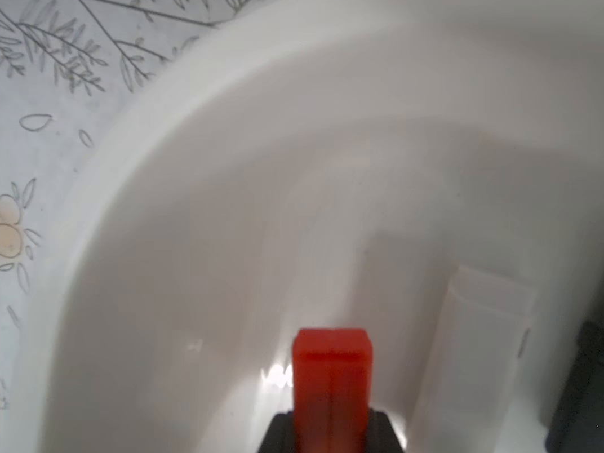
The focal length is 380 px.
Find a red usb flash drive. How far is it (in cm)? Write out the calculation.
Location: (332, 354)
Endpoints: (293, 424), (367, 424)
Apparent size = 367 - 293 = 74 px
Physical size ≈ 1.6 cm
Depth = focal length * physical size / apparent size = 380 * 1.6 / 74 = 8.2 cm
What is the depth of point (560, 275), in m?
0.094
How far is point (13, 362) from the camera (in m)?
0.132
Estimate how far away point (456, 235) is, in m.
0.097
